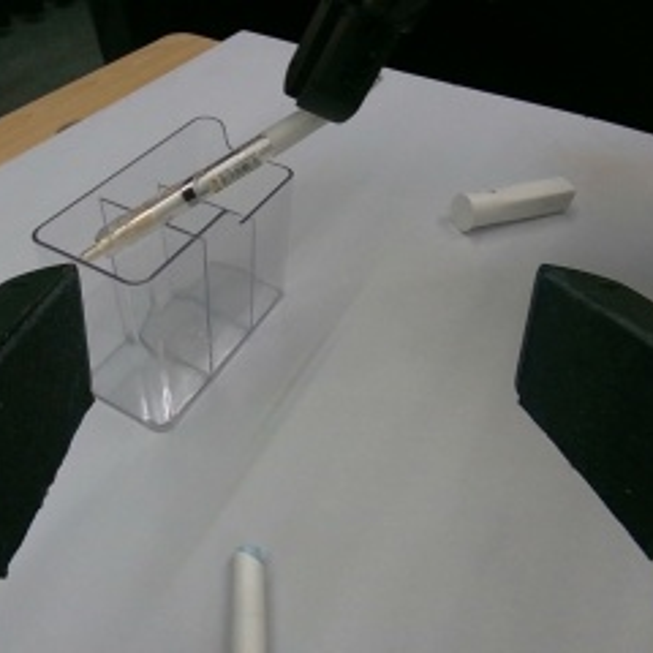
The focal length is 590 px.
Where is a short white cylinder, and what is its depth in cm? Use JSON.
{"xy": [512, 202], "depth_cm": 41.1}
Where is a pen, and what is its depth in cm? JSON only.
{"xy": [191, 194], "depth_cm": 24.3}
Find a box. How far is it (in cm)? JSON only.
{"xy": [197, 322], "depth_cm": 27.8}
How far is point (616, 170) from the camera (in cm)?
47.8
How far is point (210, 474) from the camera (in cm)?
28.1
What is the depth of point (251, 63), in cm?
61.8
